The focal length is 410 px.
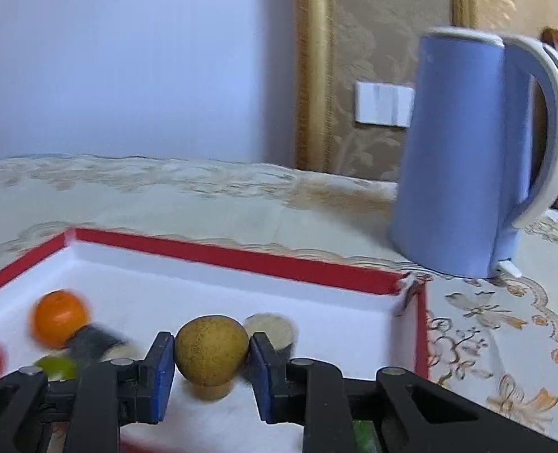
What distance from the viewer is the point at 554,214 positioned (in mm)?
566

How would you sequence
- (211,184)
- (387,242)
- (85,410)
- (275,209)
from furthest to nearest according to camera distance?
(211,184), (275,209), (387,242), (85,410)

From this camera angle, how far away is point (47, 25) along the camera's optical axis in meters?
0.889

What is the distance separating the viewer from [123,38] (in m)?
0.915

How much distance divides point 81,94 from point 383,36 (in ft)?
2.473

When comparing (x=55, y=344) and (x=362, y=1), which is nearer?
(x=55, y=344)

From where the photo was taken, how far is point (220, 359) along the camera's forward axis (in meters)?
0.124

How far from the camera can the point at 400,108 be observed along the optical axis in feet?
2.895

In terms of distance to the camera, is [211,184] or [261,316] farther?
[211,184]

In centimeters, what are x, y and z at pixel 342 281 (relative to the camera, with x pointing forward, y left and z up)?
(32.2, -5.0, -4.2)

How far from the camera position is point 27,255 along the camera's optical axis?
1.036ft

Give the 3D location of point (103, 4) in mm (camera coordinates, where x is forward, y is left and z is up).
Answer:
(879, 415, 568)

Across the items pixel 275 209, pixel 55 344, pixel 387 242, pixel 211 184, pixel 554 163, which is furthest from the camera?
pixel 211 184

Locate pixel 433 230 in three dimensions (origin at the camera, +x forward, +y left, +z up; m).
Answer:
(0.391, -0.151, -0.003)

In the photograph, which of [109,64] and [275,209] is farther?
[109,64]

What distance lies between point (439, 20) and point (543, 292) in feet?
2.288

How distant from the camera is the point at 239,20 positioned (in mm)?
907

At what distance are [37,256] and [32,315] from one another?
3.86 inches

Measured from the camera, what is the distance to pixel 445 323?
1.019ft

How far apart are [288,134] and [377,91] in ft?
0.821

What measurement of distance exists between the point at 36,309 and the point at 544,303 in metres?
0.435

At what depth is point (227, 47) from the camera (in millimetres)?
932

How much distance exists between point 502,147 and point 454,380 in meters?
0.214
